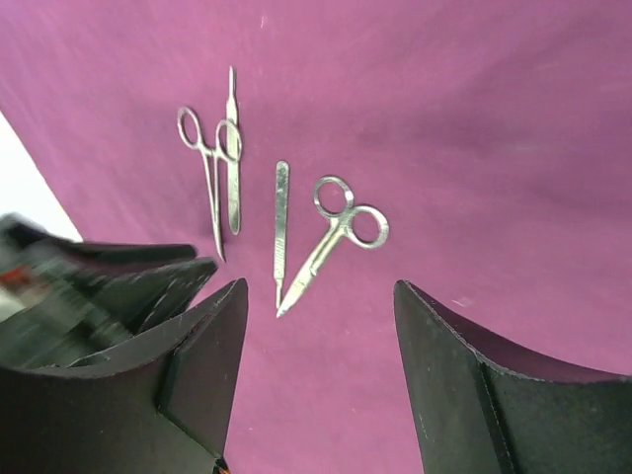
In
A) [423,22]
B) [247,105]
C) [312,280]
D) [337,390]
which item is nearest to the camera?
[423,22]

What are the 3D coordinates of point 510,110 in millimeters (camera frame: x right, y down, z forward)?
(78, -56, 162)

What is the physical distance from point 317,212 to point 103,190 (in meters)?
0.263

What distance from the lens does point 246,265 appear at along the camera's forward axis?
31.4 centimetres

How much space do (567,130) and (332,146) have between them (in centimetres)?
11.4

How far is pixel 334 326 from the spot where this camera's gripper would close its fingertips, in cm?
14.5

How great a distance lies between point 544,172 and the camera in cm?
16.5

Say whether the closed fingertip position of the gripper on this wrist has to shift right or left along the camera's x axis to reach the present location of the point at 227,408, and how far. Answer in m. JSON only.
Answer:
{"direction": "left", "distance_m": 0.028}

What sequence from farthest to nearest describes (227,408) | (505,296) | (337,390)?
(337,390)
(505,296)
(227,408)

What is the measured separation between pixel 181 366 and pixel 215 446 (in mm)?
39

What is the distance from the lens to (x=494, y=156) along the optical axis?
0.174m

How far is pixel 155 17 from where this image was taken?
0.249 metres

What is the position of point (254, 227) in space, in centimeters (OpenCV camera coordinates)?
(-5.1, -1.2, 28.8)

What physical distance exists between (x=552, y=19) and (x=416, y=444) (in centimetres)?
28.4

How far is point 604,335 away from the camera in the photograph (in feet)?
0.596

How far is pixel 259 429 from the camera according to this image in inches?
17.26

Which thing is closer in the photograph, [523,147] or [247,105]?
[523,147]

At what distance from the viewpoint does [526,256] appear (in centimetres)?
18.6

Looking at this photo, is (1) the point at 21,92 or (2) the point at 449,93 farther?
(1) the point at 21,92

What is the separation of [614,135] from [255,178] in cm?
19.7

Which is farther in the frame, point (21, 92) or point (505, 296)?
point (21, 92)

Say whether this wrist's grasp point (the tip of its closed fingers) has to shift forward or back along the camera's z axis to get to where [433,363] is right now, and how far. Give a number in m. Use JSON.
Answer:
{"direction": "back", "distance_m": 0.051}

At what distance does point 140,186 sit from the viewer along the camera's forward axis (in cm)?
34.7

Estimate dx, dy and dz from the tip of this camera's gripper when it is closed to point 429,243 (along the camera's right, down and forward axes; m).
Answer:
(0.059, -0.018, 0.063)

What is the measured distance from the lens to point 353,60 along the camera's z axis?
19.1 centimetres

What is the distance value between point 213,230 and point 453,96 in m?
0.214

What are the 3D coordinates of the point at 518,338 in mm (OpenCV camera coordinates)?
(105, 51, 208)
